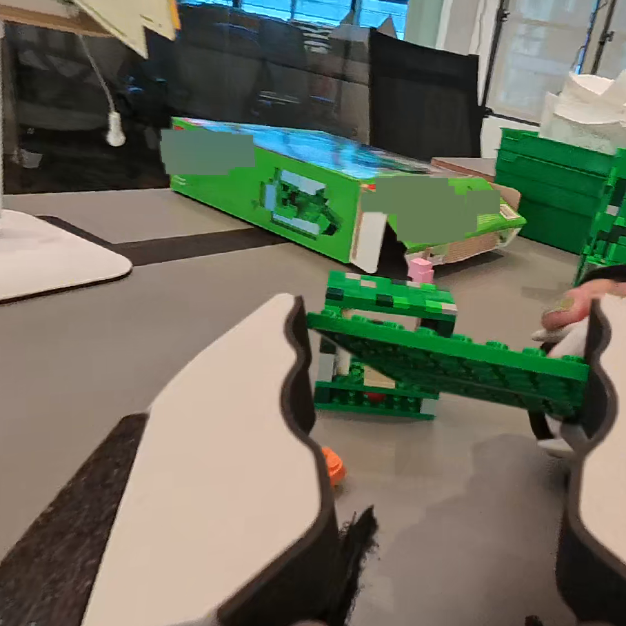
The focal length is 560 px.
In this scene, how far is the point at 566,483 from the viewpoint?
0.24 m

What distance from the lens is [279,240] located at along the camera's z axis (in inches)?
21.72

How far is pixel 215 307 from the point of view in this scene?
15.64 inches

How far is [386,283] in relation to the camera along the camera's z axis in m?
0.29

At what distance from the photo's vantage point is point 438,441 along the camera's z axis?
0.27 metres

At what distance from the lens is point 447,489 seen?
9.41 inches

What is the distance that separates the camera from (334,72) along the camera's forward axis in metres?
4.09

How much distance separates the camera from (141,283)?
0.42m

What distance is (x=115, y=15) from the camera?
38.0 centimetres
